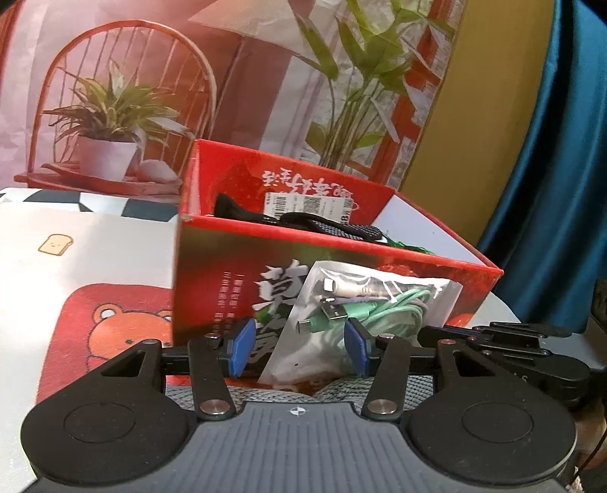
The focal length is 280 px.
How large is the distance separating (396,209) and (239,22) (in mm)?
448

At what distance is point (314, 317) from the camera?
15.9 centimetres

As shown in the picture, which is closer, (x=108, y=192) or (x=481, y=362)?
(x=481, y=362)

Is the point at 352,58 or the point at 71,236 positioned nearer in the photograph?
the point at 71,236

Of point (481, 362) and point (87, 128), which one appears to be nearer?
point (481, 362)

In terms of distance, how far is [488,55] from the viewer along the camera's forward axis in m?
0.489

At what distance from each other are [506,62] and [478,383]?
88.3 cm

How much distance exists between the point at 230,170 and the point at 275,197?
0.221 feet

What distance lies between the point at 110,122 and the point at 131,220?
0.848 feet

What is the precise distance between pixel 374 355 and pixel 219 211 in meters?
0.210

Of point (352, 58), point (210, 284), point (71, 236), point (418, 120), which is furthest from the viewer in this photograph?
point (418, 120)

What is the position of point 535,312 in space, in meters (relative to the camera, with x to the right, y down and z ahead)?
(0.515, 0.129, 0.449)

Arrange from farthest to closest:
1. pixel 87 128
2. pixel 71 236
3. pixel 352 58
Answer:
pixel 352 58
pixel 87 128
pixel 71 236

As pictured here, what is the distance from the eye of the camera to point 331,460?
0.043 meters

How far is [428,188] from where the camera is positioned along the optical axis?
67.5cm

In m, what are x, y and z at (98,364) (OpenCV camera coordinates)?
(-0.145, 0.080, 0.155)

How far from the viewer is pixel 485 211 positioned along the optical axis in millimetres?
678

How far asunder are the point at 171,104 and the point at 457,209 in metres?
0.736

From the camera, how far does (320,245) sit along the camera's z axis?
150 mm

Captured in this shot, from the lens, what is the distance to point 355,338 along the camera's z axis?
0.116 metres

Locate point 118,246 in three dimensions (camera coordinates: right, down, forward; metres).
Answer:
(-0.209, -0.008, 0.279)

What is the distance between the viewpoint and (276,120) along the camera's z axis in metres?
0.532

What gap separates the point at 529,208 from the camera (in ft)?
1.869
